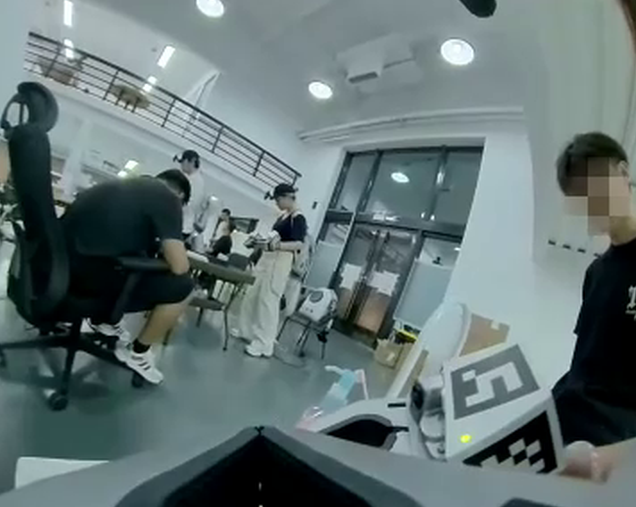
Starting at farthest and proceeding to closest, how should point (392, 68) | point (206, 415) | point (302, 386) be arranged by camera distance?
1. point (392, 68)
2. point (302, 386)
3. point (206, 415)

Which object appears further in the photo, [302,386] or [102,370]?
[302,386]

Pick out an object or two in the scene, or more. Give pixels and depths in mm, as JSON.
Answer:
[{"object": "swivel chair", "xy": [41, 245], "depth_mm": 592}, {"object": "railed mezzanine", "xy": [149, 111], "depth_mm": 4554}, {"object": "person", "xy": [125, 240], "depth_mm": 841}]

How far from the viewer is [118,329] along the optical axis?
117.2 cm

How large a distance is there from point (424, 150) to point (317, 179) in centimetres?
250.4

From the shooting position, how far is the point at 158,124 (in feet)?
15.08

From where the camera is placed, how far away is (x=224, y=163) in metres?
5.72

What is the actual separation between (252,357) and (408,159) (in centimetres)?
546.9

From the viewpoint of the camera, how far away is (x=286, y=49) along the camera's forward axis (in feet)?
16.54

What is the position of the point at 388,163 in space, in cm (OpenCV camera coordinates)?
(162.3, -204.5, 623.0)

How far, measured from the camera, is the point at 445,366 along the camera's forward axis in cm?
18.7

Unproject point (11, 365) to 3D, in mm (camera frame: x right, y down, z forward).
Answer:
(-1230, 420, 594)

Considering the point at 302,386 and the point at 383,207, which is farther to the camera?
the point at 383,207

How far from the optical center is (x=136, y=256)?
882 mm

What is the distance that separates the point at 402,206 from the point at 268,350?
4491 millimetres

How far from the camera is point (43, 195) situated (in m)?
0.53

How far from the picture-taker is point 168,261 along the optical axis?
99.5cm

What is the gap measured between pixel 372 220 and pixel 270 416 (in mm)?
5134
